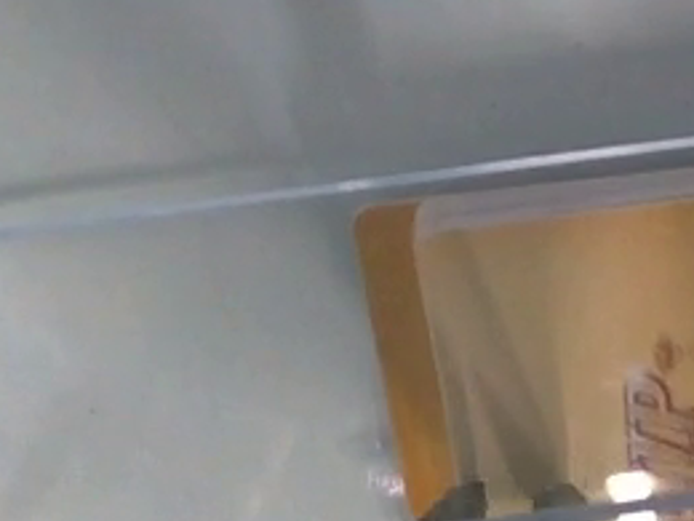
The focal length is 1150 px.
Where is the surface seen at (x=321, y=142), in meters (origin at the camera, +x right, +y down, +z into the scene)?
(-0.002, -0.013, 0.137)

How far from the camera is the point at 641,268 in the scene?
0.419ft

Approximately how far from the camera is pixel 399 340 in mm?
141

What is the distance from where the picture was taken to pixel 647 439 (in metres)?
0.137

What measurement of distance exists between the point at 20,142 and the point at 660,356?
7.8cm

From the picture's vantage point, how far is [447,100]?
13.4 cm

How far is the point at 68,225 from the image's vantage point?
0.146 m

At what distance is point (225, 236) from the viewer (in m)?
0.144

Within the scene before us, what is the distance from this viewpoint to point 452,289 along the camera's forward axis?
13.3 centimetres

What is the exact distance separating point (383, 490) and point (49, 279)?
0.174 feet

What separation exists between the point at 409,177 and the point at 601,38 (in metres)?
0.028

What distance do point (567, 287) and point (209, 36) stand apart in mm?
48

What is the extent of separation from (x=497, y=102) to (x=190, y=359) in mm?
53

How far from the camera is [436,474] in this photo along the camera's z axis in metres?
0.149

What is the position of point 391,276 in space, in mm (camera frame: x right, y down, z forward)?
(6, 2, 138)

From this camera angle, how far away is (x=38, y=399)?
0.159m

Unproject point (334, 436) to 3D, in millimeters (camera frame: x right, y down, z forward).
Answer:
(-1, 24, 159)

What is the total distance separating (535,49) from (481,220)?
20mm
